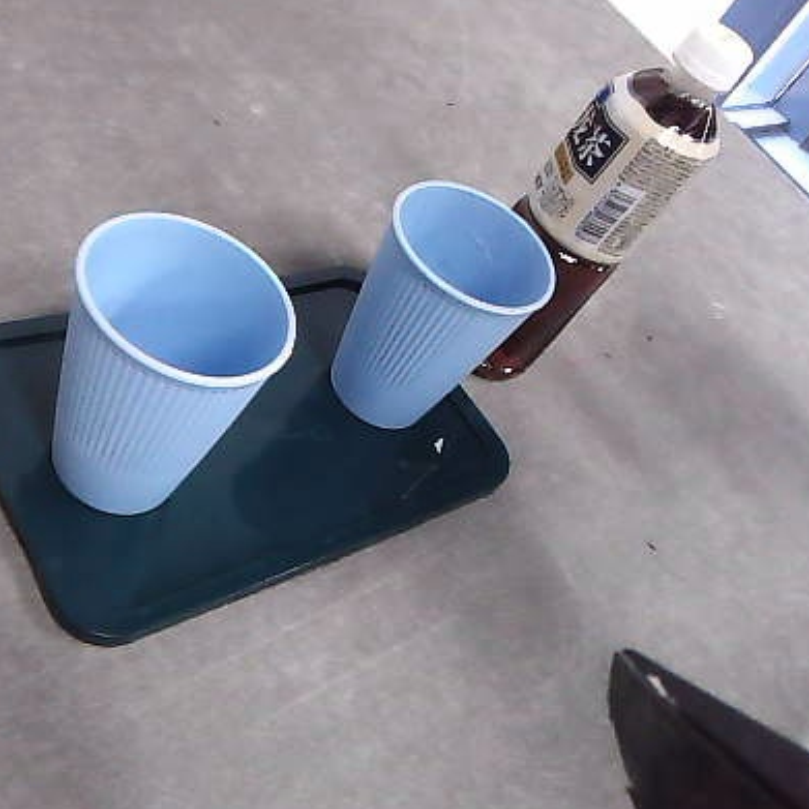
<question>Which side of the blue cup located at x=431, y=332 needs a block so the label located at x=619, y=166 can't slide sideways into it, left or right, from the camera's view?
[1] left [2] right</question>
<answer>2</answer>
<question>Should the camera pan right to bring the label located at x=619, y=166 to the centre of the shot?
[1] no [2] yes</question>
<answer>2</answer>
